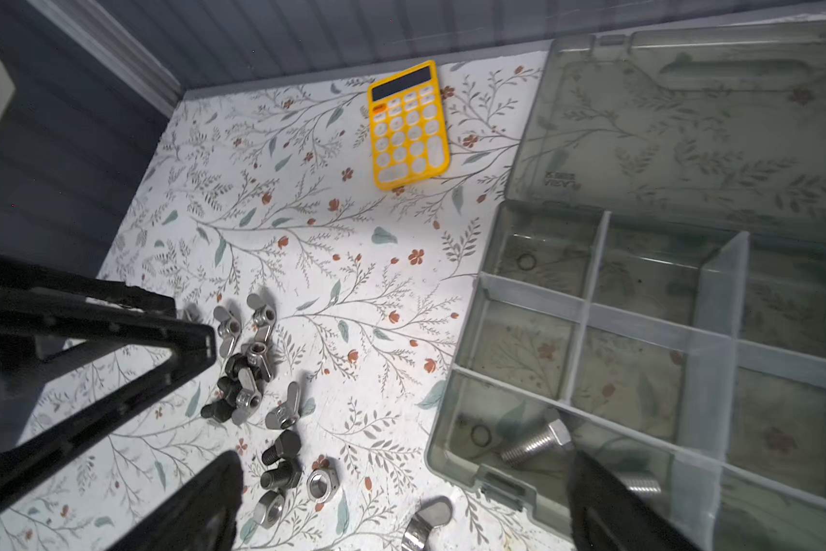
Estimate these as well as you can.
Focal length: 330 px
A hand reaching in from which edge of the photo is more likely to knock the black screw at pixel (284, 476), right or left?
left
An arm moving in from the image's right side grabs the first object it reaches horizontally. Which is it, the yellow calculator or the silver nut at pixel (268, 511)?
the yellow calculator
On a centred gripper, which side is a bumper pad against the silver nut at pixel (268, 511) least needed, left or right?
right
